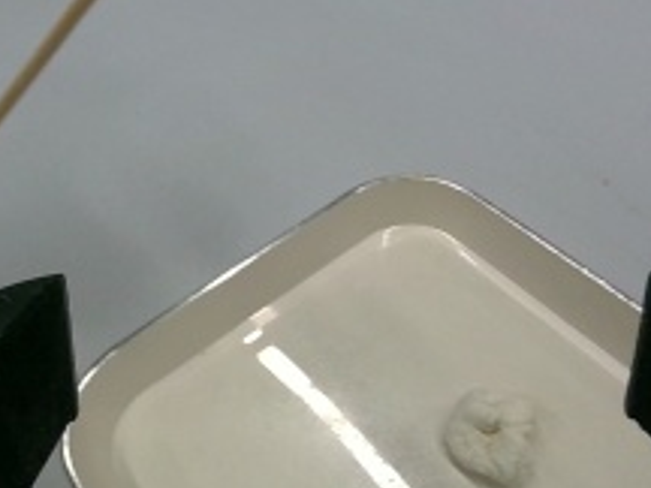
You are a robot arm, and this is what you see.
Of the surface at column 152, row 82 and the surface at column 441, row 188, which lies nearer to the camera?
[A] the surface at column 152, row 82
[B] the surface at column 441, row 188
B
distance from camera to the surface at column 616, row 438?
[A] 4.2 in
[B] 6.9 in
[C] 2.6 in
B
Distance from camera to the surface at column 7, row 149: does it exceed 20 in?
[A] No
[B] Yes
A
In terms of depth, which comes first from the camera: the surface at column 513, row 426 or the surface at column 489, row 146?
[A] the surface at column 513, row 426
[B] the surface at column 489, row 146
A
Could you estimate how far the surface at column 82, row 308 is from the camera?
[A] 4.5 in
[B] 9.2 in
B
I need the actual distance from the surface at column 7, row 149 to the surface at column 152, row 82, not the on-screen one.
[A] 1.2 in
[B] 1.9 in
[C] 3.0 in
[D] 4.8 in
C
